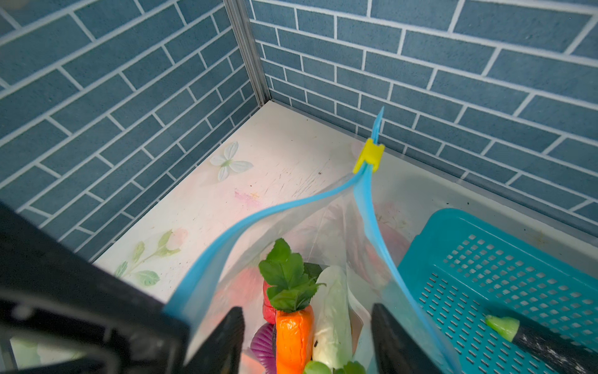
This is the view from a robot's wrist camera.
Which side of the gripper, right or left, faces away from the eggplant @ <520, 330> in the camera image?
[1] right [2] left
[2] left
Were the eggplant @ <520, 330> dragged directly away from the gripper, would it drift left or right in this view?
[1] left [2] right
[2] right
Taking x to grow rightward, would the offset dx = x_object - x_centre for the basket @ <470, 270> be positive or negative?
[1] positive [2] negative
[1] positive
